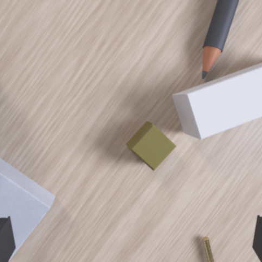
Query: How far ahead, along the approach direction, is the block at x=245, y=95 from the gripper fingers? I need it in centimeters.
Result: The block at x=245, y=95 is 7 cm ahead.
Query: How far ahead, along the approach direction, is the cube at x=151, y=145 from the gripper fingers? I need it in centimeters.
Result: The cube at x=151, y=145 is 7 cm ahead.
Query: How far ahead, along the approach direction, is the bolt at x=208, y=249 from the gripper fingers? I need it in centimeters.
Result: The bolt at x=208, y=249 is 7 cm ahead.
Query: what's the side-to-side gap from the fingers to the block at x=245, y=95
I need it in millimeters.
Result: From here, 72 mm to the right.
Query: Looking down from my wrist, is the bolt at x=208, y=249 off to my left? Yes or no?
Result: No
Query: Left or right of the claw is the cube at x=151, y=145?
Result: For the cube at x=151, y=145, it's right.
